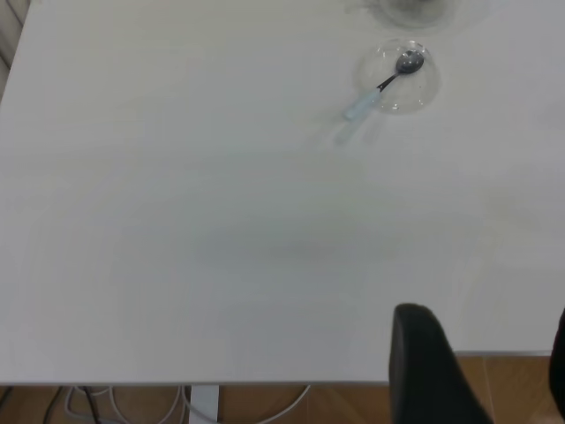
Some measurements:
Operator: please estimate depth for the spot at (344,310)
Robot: The spot at (344,310) lies at roughly 474 mm from the camera.
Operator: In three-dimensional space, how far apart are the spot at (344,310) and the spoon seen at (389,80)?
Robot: Measured point to point, the spot at (344,310) and the spoon seen at (389,80) are 253 mm apart.
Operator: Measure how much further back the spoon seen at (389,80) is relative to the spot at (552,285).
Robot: The depth of the spoon seen at (389,80) exceeds that of the spot at (552,285) by 93 mm.
